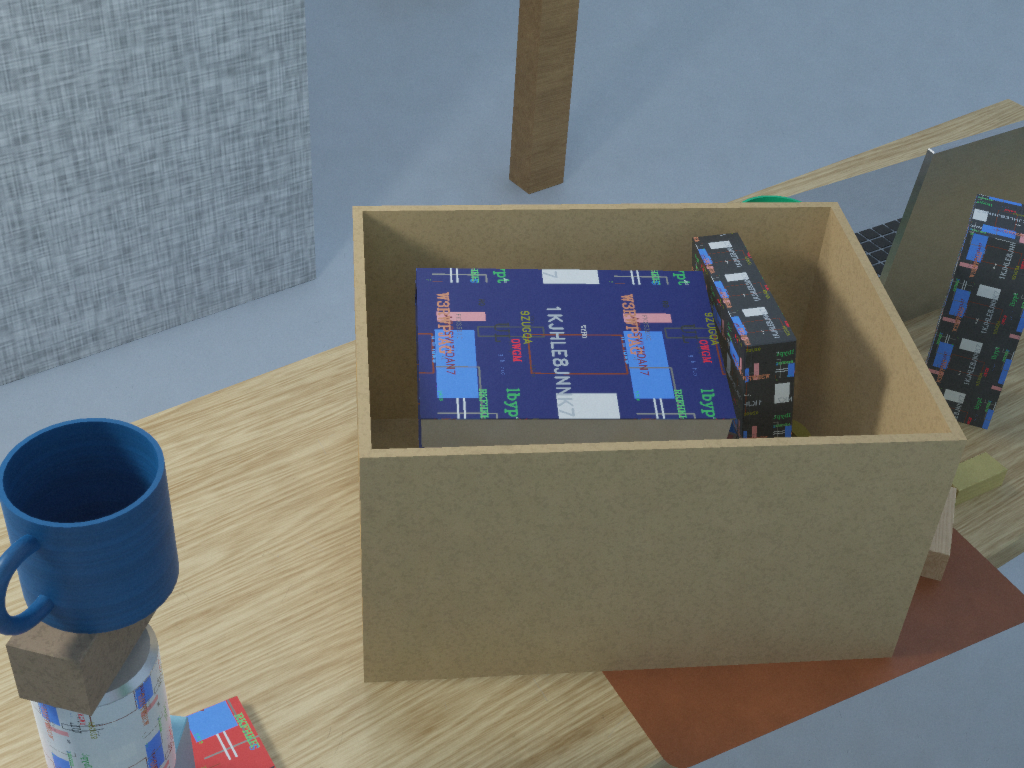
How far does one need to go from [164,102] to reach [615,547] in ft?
5.08

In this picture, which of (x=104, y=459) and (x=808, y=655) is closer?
(x=104, y=459)

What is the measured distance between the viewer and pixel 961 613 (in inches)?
42.74

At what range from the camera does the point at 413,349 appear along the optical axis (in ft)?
3.88

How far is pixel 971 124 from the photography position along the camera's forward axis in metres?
1.74

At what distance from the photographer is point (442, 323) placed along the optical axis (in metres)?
1.01

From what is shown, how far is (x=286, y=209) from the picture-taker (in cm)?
249.9

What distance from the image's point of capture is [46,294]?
7.522 feet

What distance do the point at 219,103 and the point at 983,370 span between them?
147.1 cm

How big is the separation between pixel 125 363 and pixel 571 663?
158.9 centimetres

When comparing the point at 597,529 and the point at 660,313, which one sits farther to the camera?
the point at 660,313

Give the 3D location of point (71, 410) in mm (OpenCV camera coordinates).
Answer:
(-738, 44, 2302)

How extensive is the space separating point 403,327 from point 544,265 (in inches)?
5.18

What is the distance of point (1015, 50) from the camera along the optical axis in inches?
143.06

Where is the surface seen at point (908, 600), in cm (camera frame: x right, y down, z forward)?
(29.1, 15.9, 100.6)

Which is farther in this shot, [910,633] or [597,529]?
[910,633]

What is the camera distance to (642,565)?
95.3cm

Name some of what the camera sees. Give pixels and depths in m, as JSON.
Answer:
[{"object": "book", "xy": [567, 357], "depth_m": 0.996}, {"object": "mug", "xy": [93, 555], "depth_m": 0.693}]
